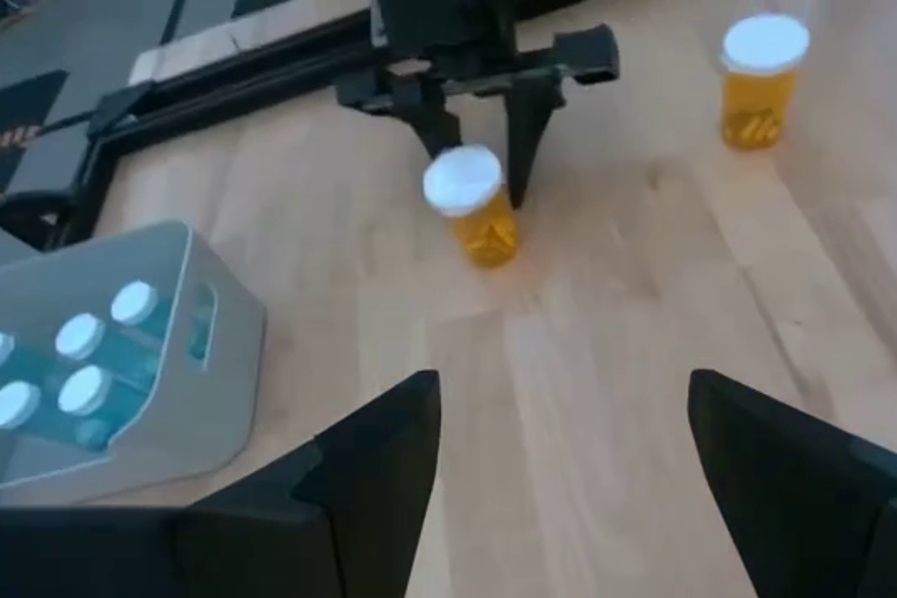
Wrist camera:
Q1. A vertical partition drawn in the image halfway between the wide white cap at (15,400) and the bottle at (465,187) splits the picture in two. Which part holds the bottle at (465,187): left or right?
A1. Right.

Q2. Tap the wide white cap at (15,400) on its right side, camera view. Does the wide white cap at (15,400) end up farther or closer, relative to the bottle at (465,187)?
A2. Farther.

